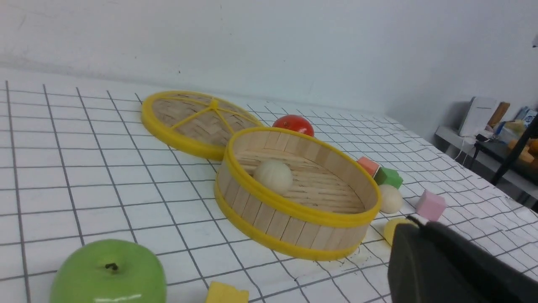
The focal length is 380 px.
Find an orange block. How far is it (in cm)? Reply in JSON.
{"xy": [372, 164], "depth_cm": 69.0}
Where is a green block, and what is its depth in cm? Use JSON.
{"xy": [387, 177], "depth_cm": 64.5}
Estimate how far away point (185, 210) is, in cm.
45.0
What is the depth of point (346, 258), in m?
0.474
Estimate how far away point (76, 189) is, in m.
0.417
